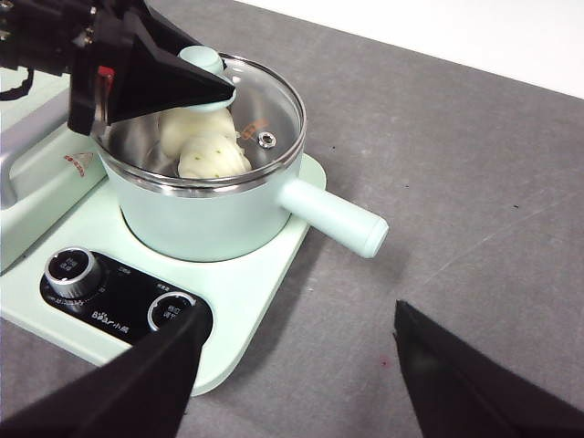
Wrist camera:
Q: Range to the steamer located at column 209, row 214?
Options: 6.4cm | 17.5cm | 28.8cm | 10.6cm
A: 28.8cm
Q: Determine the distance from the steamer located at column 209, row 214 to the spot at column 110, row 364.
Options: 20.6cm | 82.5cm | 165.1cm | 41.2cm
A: 20.6cm
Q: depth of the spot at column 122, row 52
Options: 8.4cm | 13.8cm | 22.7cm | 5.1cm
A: 22.7cm
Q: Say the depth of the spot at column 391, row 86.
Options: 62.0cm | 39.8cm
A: 62.0cm
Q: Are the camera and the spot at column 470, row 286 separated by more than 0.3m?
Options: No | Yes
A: Yes
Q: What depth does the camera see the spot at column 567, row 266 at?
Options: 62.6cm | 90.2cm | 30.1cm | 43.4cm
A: 43.4cm
